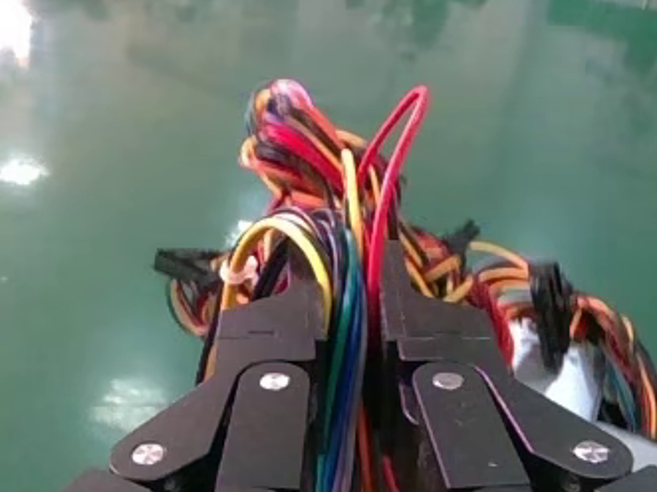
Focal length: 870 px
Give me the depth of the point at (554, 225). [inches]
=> I'd say 107.9 inches.
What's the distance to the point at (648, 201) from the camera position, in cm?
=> It's about 293.6 centimeters away.
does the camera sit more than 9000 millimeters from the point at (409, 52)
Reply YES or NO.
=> NO
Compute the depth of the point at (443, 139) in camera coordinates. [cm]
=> It's 312.1 centimeters away.
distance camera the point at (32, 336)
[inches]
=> Estimated at 71.9 inches.
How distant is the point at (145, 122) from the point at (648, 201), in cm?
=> Around 167.4 centimeters.
